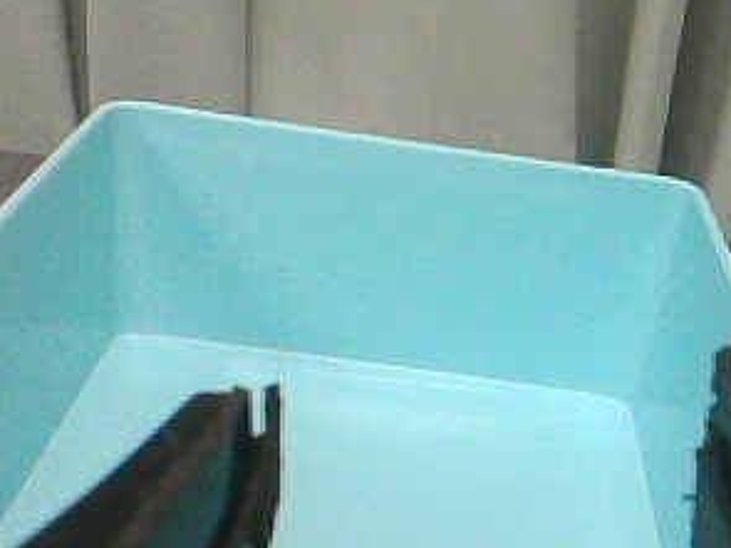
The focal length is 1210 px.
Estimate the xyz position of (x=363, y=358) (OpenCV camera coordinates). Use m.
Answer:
(-0.001, 0.036, 0.522)

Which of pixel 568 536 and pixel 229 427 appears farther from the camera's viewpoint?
pixel 568 536

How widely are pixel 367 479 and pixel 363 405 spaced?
0.050m

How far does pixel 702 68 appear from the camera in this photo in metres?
0.684

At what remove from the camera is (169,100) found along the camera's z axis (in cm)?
67.2

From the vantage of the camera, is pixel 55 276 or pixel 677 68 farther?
pixel 677 68

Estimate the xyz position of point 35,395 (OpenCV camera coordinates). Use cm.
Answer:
(-11.2, 4.1, 43.5)

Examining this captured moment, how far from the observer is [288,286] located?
510mm

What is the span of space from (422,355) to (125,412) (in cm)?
12.3

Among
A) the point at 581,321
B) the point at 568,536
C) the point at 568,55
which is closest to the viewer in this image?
the point at 568,536

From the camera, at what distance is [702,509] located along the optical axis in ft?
0.381

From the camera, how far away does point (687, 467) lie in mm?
404

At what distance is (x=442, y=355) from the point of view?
0.517 m

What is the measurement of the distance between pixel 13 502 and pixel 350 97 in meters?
0.325

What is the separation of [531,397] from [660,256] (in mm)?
82

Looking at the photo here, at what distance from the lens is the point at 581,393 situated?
517mm

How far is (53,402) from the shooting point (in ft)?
1.491

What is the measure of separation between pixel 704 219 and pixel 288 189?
16.5 cm

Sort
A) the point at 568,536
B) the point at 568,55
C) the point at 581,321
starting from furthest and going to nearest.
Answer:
the point at 568,55 > the point at 581,321 > the point at 568,536

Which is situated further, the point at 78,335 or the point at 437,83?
the point at 437,83

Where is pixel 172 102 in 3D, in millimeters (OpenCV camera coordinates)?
(-105, -94, 673)

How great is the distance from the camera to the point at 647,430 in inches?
18.56

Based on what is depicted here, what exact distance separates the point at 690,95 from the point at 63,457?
1.369 feet
